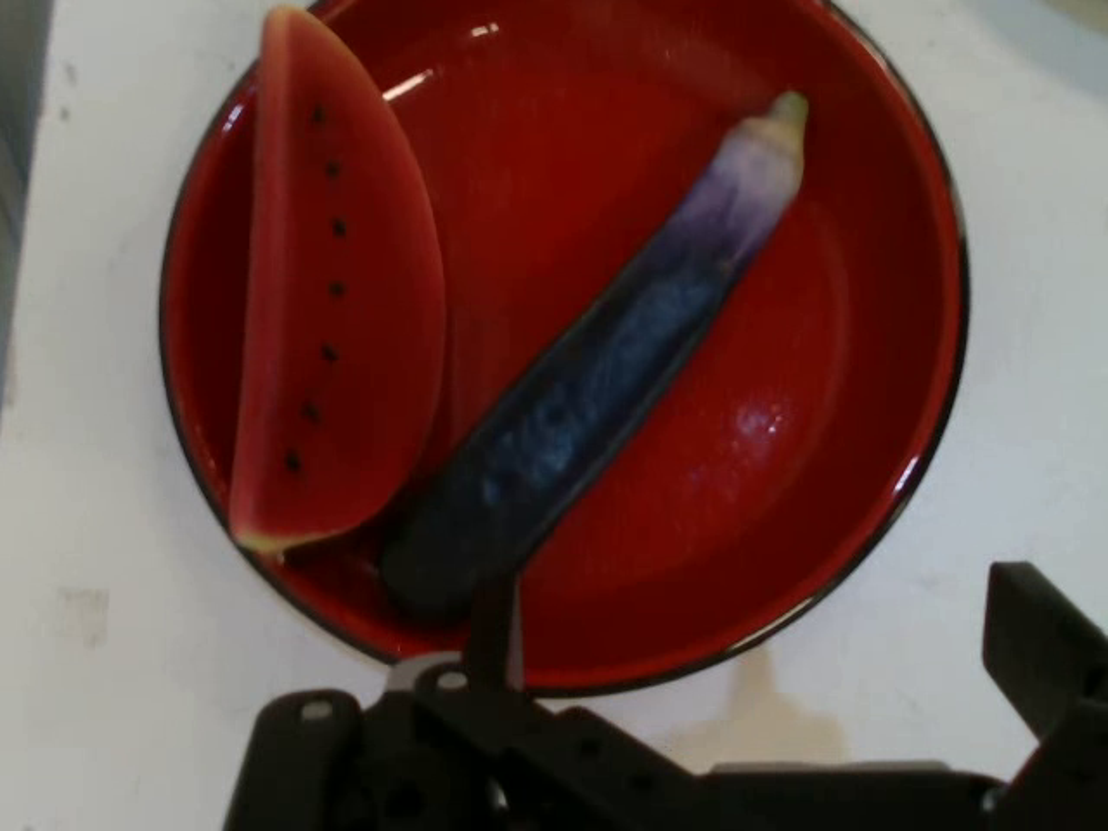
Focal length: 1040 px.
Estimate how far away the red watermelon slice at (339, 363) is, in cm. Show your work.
Physical size ≈ 13.9 cm
Edges: (327, 539), (360, 64)
Apparent size = sqrt((360 - 327)^2 + (539 - 64)^2) = 476 px
Depth = focal length * physical size / apparent size = 1040 * 13.9 / 476 = 30.4 cm
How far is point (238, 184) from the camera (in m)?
0.332
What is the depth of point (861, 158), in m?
0.324
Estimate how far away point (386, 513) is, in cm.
31.6
